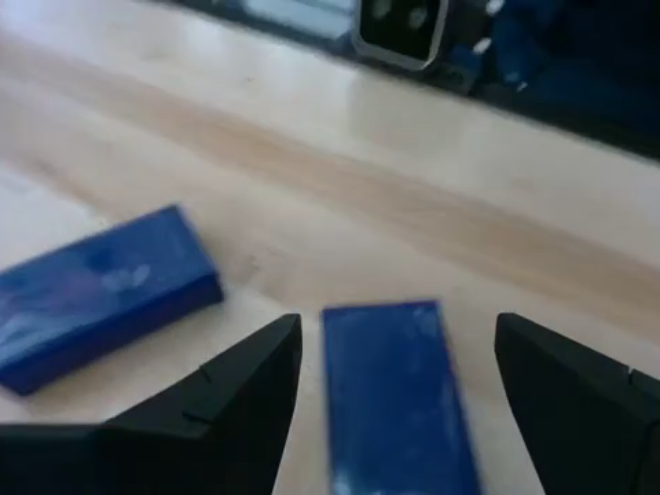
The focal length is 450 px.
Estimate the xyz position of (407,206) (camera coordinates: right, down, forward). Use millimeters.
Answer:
(30, -15, 169)

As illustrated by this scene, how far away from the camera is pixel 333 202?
171mm

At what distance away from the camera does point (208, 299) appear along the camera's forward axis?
0.14 meters

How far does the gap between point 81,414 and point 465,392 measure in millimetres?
105

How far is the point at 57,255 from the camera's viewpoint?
0.14m

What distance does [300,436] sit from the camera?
0.387 feet

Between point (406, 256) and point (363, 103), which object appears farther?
point (363, 103)

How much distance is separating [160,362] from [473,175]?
13.4cm

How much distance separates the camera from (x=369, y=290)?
14.6cm

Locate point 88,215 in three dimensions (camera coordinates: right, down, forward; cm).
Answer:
(-8.7, -1.2, 16.6)

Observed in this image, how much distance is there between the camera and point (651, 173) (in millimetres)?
182

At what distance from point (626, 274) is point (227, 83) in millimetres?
191

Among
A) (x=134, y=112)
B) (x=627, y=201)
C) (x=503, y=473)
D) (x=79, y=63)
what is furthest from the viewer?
(x=79, y=63)

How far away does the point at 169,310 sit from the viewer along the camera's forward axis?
13.3cm

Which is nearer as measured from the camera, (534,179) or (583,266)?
(583,266)

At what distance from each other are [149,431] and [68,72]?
23.3cm

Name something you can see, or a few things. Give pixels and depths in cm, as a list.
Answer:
- block [398,392]: 10.9 cm

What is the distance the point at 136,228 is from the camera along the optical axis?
141mm
